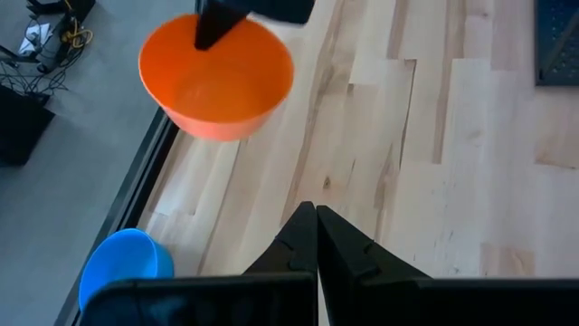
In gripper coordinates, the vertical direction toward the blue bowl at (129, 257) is down.
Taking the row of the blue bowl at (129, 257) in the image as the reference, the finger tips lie above it.
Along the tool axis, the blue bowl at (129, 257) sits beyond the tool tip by 9.6 in.
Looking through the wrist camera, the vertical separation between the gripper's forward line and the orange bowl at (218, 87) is 1.2 in up.
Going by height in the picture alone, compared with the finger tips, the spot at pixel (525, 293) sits lower.
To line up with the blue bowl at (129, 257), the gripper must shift left.
